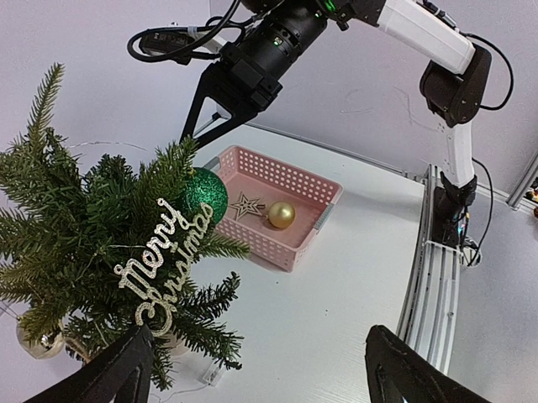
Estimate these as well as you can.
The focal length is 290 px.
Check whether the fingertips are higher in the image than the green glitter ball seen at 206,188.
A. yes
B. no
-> B
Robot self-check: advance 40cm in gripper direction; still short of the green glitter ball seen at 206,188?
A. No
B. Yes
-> A
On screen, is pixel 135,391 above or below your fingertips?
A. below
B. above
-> A
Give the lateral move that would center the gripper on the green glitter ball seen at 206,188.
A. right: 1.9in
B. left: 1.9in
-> B
